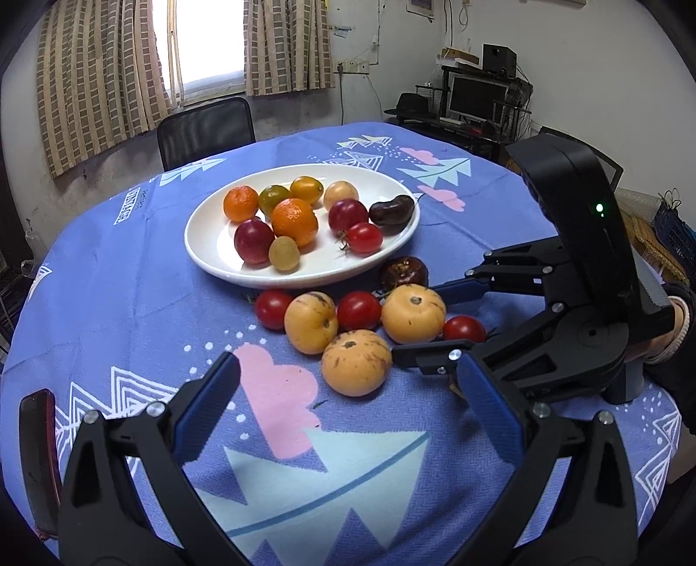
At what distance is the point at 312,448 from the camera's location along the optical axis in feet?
0.42

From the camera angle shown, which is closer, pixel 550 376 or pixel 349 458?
pixel 550 376

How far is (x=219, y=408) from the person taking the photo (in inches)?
3.40

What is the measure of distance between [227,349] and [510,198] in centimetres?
42.7

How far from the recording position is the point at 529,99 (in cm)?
107.5

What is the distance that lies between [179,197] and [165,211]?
51 millimetres

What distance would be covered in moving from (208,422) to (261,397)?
83 millimetres

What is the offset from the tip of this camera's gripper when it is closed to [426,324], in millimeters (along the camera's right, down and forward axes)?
(52, -4, 36)

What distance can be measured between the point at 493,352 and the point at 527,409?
49mm

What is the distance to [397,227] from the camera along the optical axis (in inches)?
10.55

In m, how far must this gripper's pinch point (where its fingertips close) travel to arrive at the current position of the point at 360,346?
0.02

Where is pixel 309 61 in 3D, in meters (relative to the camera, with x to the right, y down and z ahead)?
(-0.184, -1.048, 0.982)

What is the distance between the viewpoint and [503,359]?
0.11 metres

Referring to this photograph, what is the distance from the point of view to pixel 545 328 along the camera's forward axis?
102mm

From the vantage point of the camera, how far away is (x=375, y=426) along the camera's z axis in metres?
0.14

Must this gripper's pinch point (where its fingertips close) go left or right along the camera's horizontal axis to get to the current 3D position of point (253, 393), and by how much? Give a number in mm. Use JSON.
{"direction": "left", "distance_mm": 61}

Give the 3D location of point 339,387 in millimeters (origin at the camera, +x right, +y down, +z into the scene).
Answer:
(-4, 63, 142)

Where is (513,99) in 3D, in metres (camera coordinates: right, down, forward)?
(0.899, -0.960, 0.998)

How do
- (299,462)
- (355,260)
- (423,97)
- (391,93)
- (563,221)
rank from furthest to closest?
1. (391,93)
2. (423,97)
3. (355,260)
4. (299,462)
5. (563,221)

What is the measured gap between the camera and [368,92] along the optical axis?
1365mm

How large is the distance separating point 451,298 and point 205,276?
22.3 cm

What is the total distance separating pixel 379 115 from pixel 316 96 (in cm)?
45.0

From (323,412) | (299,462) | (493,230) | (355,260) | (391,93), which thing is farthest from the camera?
(391,93)

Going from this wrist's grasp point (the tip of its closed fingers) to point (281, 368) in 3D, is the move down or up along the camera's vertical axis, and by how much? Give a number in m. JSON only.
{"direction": "down", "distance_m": 0.028}

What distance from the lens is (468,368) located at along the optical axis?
9.8 cm

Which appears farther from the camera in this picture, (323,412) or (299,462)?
(323,412)
